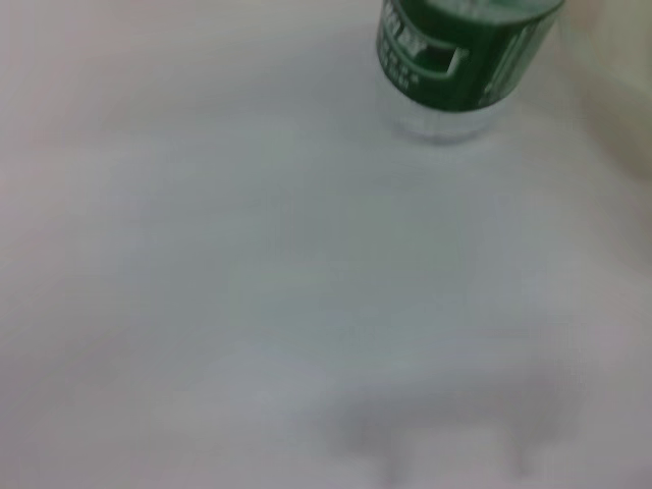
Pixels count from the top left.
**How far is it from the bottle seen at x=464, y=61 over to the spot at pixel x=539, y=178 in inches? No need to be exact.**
The estimated distance from the spot at pixel x=539, y=178 to the bottle seen at x=464, y=61 is 3 inches.

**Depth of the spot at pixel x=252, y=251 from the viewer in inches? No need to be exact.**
Seen from the camera, the spot at pixel x=252, y=251 lies at a depth of 9 inches.

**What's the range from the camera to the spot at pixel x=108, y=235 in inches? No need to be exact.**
The camera sees the spot at pixel x=108, y=235 at a depth of 9 inches.

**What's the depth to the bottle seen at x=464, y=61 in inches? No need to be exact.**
The bottle seen at x=464, y=61 is at a depth of 8 inches.

